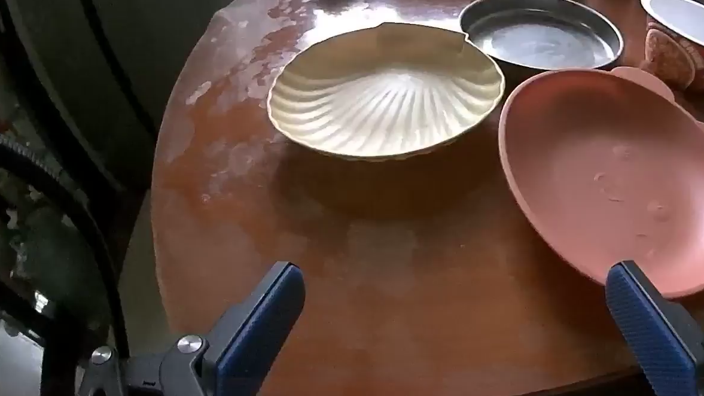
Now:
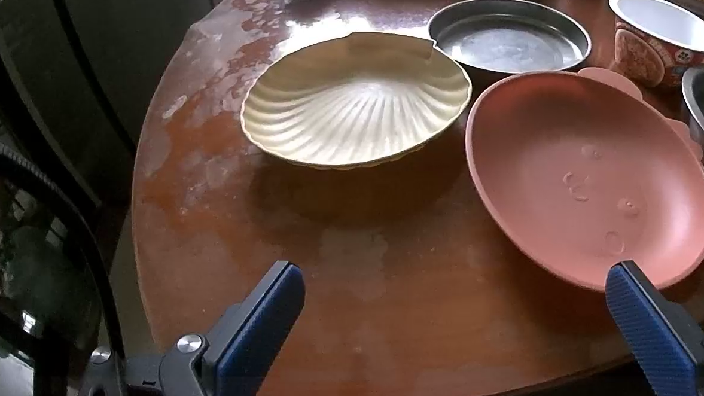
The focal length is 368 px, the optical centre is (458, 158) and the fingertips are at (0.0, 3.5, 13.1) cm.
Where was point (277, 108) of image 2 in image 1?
[305, 96]
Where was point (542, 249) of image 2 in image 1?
[573, 249]
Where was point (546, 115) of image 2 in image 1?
[578, 113]
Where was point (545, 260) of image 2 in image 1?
[576, 261]
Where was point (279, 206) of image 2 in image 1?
[304, 196]
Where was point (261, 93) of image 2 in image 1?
[289, 81]
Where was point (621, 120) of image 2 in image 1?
[652, 121]
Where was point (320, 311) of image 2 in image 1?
[346, 306]
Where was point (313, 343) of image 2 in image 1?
[337, 338]
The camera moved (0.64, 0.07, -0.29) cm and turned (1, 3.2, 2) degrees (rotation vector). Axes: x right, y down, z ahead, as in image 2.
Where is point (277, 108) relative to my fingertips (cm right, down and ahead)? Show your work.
Match in image 1: (305, 96)
Lens distortion: too large to triangulate
Estimated depth ≈ 23.2 cm
Right of the camera ≈ -12.6 cm
Down from the camera ≈ -3.5 cm
From the fingertips = (right, down, depth) - fingertips = (-12.6, -3.5, 23.2) - (0.0, 3.5, 13.1) = (-12.6, -7.0, 10.1) cm
Between the fingers? no
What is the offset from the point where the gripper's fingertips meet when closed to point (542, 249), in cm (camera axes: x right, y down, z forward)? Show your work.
Match in image 1: (573, 249)
Lens distortion: too large to triangulate
Estimated depth ≈ 16.2 cm
Right of the camera = (x - centre x) * depth / focal length = (542 - 458) * 16.2 / 368 = 3.7 cm
Down from the camera = (y - centre y) * depth / focal length = (249 - 158) * 16.2 / 368 = 4.0 cm
From the fingertips = (right, down, depth) - fingertips = (3.7, 4.0, 16.2) - (0.0, 3.5, 13.1) = (3.7, 0.5, 3.1) cm
Between the fingers? no
